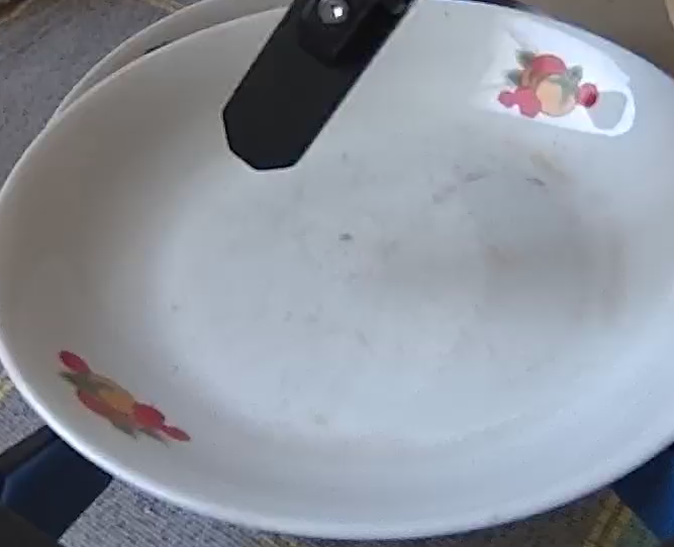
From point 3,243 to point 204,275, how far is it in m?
0.05

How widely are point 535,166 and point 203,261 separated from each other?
8.7 centimetres

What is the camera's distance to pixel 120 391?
0.14 m

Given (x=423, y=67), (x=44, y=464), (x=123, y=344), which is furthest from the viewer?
(x=423, y=67)

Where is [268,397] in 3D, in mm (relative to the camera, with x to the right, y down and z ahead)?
(-14, 25, 150)

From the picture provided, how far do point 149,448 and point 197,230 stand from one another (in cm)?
7.5

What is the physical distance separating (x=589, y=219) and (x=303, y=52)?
0.08 metres

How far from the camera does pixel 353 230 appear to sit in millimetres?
183

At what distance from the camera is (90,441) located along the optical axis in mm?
108

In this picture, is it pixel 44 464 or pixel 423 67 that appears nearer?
pixel 44 464

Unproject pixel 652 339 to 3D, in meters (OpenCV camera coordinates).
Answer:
(0.061, 0.014, 0.138)

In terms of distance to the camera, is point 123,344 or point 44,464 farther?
point 123,344

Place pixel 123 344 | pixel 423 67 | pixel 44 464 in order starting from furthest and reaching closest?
1. pixel 423 67
2. pixel 123 344
3. pixel 44 464

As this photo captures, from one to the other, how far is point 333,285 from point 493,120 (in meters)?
0.07

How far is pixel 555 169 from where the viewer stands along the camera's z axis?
18.5cm

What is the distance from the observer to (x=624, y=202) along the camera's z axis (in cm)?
16.8

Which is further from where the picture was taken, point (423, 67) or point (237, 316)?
point (423, 67)

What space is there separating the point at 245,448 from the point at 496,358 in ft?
0.18

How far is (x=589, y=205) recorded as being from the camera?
174 millimetres

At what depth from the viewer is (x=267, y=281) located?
172 millimetres

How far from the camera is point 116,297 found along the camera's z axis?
0.16m

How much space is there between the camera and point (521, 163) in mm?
191

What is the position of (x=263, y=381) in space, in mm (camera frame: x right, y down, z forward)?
(-15, 22, 153)
